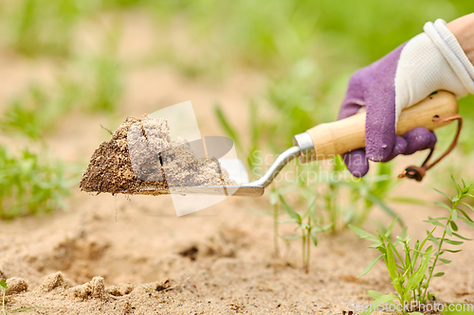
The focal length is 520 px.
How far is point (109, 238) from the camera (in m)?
0.479
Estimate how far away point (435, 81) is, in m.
0.393
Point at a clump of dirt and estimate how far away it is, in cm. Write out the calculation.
Pixel: (148, 163)
Edges: (91, 161), (227, 174)
Span in pixels = √((227 − 91)² + (174 − 161)²) = 137 px
Actual span ≈ 9.9 cm
Distance = focal length × actual span ÷ span in pixels = 520 × 9.9 ÷ 137 = 37.6 cm
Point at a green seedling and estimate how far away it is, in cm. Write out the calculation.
Pixel: (304, 228)
Edges: (281, 195), (308, 271)
Span in pixels = √((308 − 281)² + (271 − 195)²) = 81 px
Actual span ≈ 6.8 cm
Distance = focal length × actual span ÷ span in pixels = 520 × 6.8 ÷ 81 = 43.7 cm
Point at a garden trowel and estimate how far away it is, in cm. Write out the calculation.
Pixel: (336, 145)
Edges: (139, 193), (455, 108)
Span in pixels = √((455 − 139)² + (193 − 108)²) = 327 px
Actual span ≈ 25.0 cm
Distance = focal length × actual span ÷ span in pixels = 520 × 25.0 ÷ 327 = 39.8 cm
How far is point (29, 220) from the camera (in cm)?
49.6
